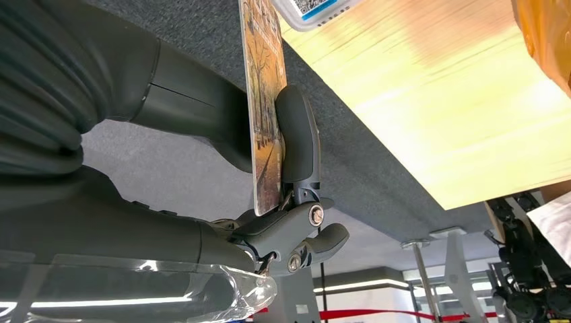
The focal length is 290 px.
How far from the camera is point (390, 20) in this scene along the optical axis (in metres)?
0.204

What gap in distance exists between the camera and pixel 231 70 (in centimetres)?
125.8

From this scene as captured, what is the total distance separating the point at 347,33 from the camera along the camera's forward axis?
0.697 ft

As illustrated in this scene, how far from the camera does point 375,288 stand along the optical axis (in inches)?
205.59

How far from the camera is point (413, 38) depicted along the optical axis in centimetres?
21.7

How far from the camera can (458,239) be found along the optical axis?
130.42 inches

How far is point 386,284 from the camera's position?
5.172m

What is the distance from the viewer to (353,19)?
0.666 feet
